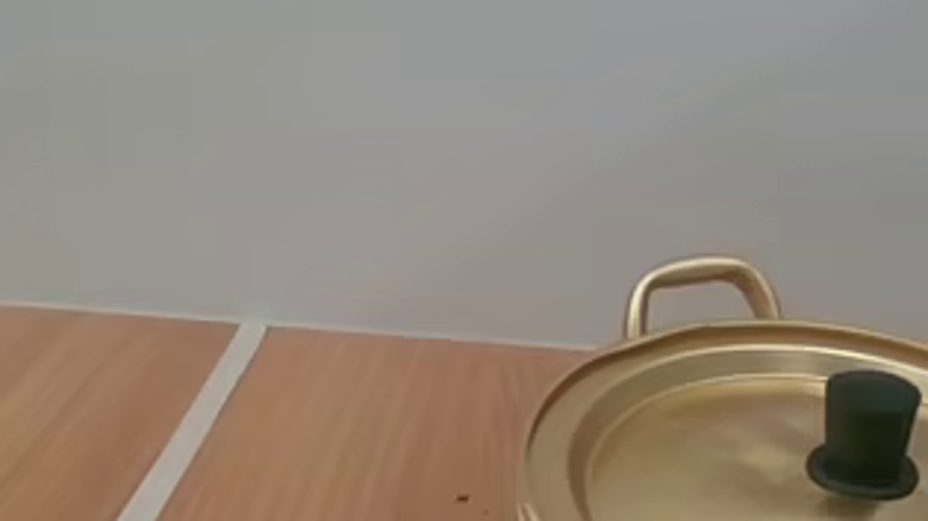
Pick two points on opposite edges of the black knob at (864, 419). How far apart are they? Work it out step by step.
Physical size ≈ 3.0 cm
Endpoints: (862, 495), (866, 372)
Size in pixels = sqrt((866 - 862)^2 + (495 - 372)^2) = 123 px
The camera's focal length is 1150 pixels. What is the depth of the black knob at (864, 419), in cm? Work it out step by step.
Distance from the camera = focal length * physical size / size in pixels = 1150 * 3.0 / 123 = 28.0 cm
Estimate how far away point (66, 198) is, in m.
0.47
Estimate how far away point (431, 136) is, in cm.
45.9
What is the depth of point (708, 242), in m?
0.48
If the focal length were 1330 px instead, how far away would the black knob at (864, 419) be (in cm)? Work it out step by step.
Distance from the camera = focal length * physical size / size in pixels = 1330 * 3.0 / 123 = 32.4 cm
